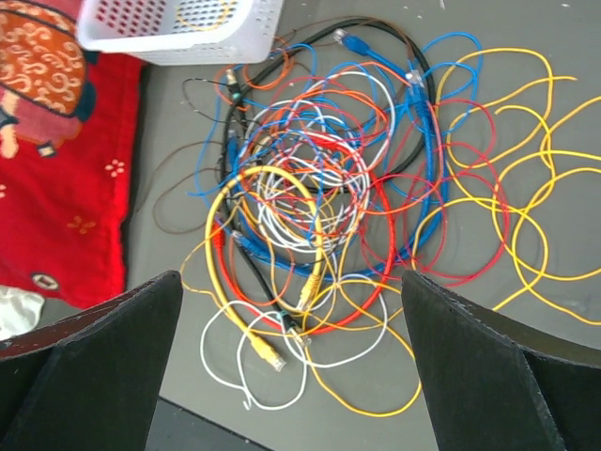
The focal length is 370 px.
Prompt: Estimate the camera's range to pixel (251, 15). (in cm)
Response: Maybe 36.0cm.

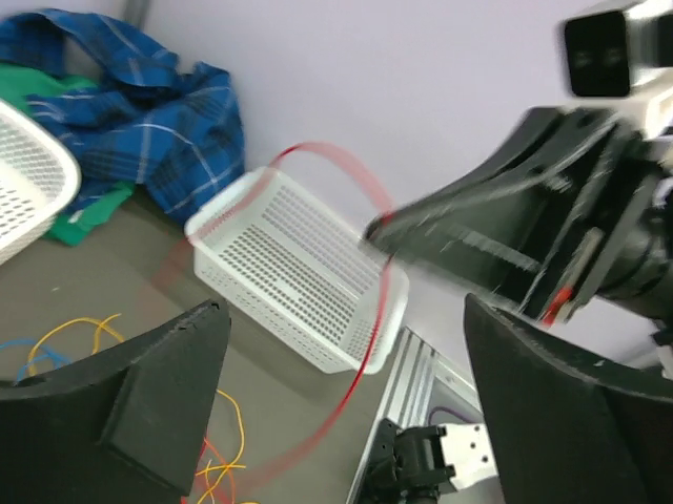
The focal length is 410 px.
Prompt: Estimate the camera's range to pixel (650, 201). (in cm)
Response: Maybe 18.0cm.

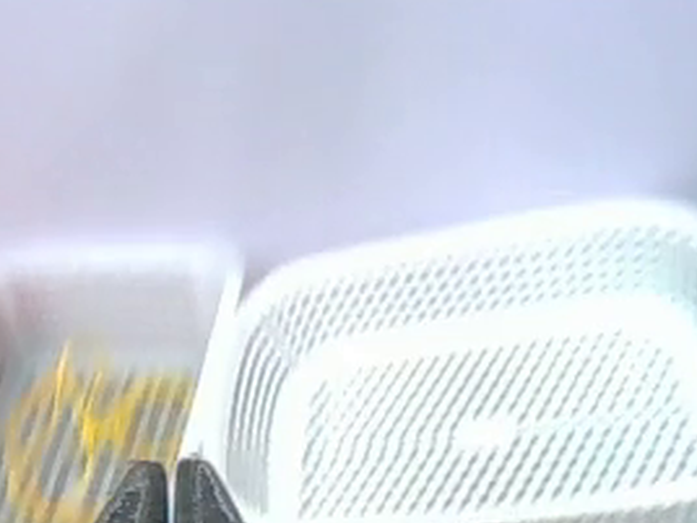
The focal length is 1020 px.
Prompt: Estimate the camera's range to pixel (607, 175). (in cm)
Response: Maybe 72.8cm.

